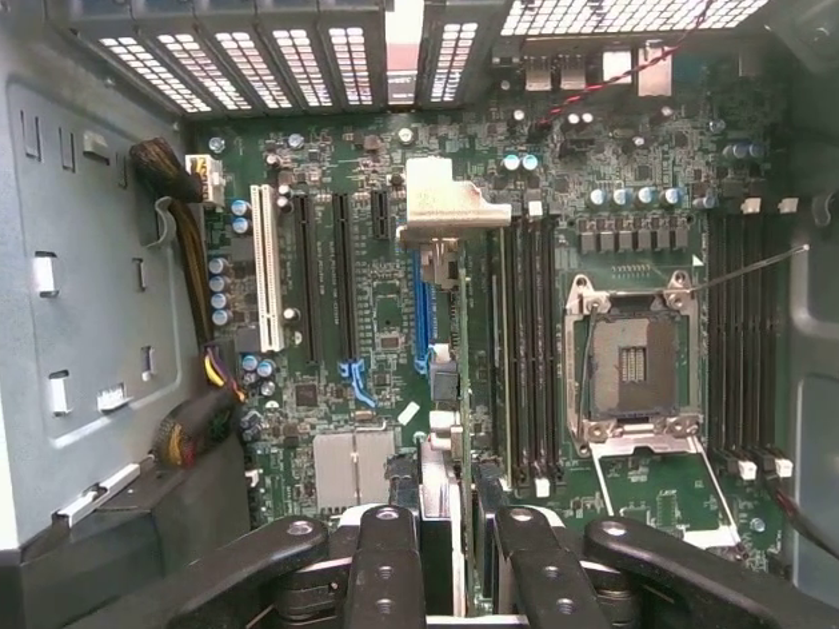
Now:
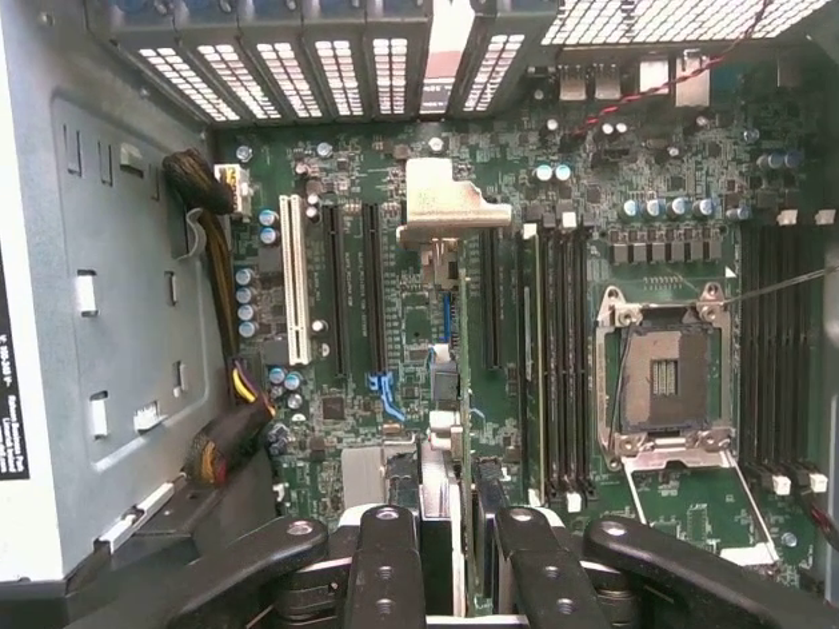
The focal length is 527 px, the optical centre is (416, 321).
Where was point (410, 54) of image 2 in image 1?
[367, 43]
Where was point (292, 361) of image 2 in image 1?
[264, 348]
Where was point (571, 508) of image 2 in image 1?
[540, 493]
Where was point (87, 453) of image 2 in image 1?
[45, 429]
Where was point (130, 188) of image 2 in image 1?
[95, 175]
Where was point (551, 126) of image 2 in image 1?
[518, 116]
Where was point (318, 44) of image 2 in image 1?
[275, 33]
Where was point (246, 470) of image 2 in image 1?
[214, 453]
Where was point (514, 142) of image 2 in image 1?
[482, 132]
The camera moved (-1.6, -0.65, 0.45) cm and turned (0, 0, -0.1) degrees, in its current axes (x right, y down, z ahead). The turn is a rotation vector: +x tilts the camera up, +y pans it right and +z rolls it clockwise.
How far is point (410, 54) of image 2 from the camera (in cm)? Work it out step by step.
Same point in image 1: (367, 43)
Lens distortion: small
With the camera's turn undone = (367, 43) rotated by (0, 0, 0.1) degrees = (367, 43)
Disparity in x = 367 - 410 = -43 px
Pixels from centre = 367 - 416 = -49 px
Depth = (focal length * move right - pixels from centre * move ahead) / disparity = (527 * (-1.6) - (-49) * 0.45) / (-43) = (-843.2 - (-22.05)) / (-43) = -821.15 / (-43) = 19.1 cm
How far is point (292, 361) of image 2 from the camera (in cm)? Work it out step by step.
Same point in image 1: (264, 348)
Lens distortion: small
With the camera's turn undone = (264, 348) rotated by (0, 0, 0.1) degrees = (264, 348)
Disparity in x = 264 - 292 = -28 px
Pixels from centre = 264 - 416 = -152 px
Depth = (focal length * move right - pixels from centre * move ahead) / disparity = (527 * (-1.6) - (-152) * 0.45) / (-28) = (-843.2 - (-68.4)) / (-28) = -774.8 / (-28) = 27.7 cm
